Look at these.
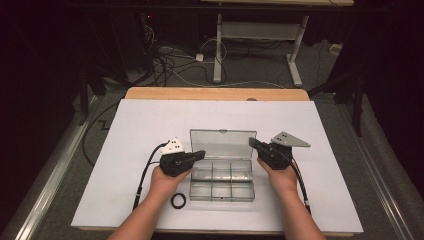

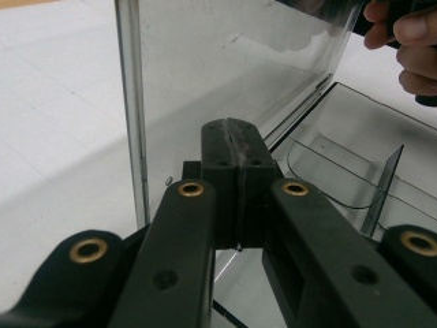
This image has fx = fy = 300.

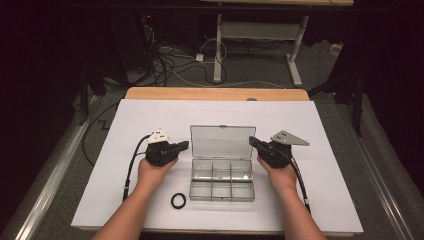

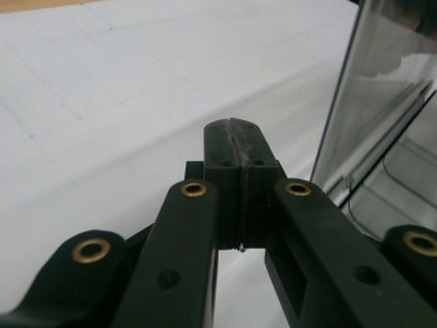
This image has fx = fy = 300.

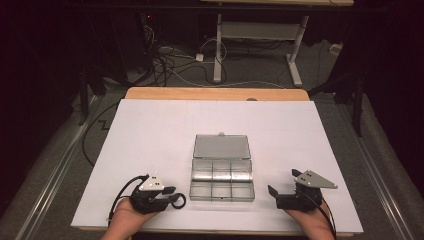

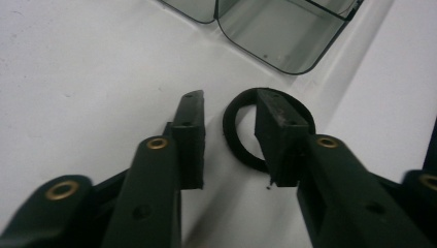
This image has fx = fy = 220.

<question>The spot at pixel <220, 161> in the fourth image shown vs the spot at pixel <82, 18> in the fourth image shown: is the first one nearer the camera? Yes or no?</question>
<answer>Yes</answer>
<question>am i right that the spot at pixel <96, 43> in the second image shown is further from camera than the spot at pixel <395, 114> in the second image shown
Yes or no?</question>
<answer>Yes</answer>
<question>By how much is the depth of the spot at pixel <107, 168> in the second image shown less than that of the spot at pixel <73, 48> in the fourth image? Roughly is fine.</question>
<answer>69mm</answer>
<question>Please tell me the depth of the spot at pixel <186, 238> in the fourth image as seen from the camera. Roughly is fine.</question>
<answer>61mm</answer>
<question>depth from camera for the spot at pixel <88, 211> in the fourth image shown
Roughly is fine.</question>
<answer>147mm</answer>
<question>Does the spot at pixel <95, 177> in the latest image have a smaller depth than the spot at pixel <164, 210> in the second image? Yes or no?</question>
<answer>No</answer>
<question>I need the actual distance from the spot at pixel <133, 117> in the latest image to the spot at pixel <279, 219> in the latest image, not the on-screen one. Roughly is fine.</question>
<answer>84mm</answer>
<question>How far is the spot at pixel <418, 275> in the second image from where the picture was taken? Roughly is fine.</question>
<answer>53mm</answer>
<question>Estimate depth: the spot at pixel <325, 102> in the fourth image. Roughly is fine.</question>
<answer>263mm</answer>
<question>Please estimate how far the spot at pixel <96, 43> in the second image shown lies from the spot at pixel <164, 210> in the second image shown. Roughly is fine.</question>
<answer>262mm</answer>
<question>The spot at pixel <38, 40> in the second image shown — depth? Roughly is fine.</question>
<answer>258mm</answer>
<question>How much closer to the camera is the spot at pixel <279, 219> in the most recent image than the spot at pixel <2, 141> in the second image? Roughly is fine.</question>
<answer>71mm</answer>
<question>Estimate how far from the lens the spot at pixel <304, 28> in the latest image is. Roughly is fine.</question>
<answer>146mm</answer>
